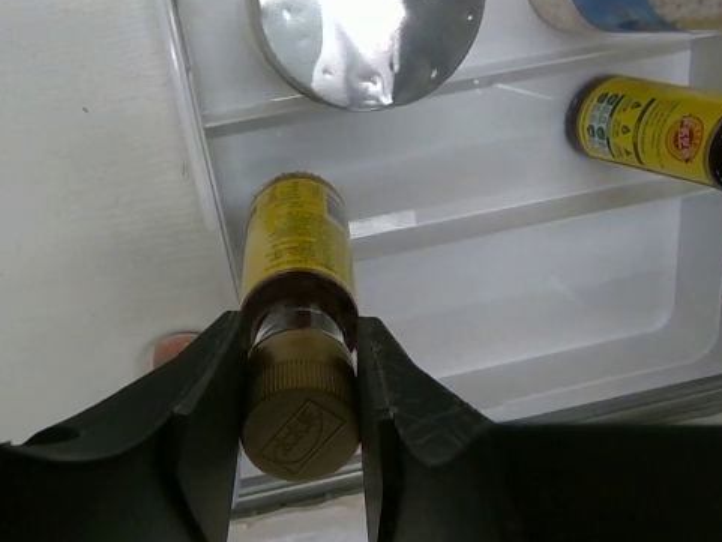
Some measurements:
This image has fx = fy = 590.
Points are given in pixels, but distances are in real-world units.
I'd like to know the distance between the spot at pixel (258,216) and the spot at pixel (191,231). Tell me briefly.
Roughly 0.120m.
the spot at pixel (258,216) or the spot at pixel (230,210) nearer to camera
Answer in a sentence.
The spot at pixel (258,216) is closest.
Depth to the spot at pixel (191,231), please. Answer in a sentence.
The spot at pixel (191,231) sits about 0.312m away.
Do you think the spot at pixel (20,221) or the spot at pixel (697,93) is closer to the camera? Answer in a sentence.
The spot at pixel (697,93) is closest.
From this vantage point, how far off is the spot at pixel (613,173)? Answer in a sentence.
The spot at pixel (613,173) sits about 0.341m away.
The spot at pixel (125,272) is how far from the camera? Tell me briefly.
Depth: 0.314m.
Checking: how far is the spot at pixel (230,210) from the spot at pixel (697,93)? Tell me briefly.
Around 0.219m, point to point.
